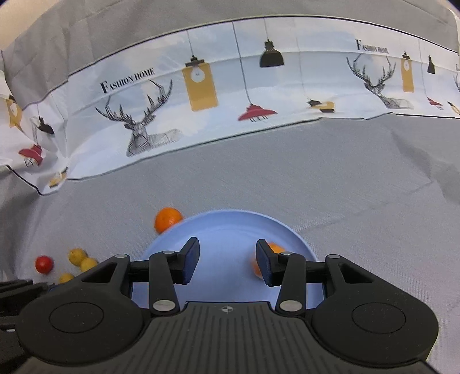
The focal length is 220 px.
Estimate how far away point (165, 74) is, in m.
0.40
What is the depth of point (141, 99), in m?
0.43
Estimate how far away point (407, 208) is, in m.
0.23
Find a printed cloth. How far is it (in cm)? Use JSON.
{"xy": [201, 95], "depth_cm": 44.1}
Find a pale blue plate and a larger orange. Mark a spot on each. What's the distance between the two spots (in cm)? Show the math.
Pale blue plate: at (230, 227), depth: about 24.7 cm
Larger orange: at (167, 219), depth: about 25.6 cm
Difference across the image: about 7.7 cm
Depth difference = 25.6 - 24.7 = 0.9 cm
Distance = sqrt(difference across the image^2 + depth difference^2) = sqrt(7.7^2 + 0.9^2) = 7.8 cm
